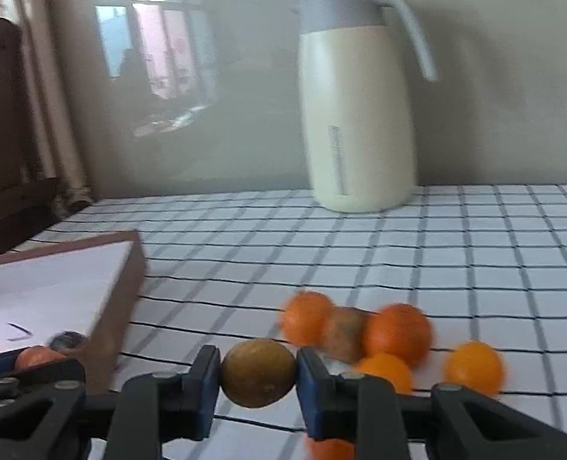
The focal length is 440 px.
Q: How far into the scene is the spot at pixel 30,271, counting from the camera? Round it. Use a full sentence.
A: Measured from the camera, the spot at pixel 30,271 is 43 cm away.
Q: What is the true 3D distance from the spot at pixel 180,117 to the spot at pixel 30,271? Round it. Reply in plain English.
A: Straight-line distance, the spot at pixel 180,117 to the spot at pixel 30,271: 38 cm.
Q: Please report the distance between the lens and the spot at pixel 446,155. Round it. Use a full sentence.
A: The spot at pixel 446,155 appears at a camera distance of 59 cm.
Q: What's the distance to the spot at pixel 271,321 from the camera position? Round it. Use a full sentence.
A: The spot at pixel 271,321 appears at a camera distance of 33 cm.
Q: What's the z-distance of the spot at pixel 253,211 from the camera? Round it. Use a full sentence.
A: In this image, the depth of the spot at pixel 253,211 is roughly 58 cm.
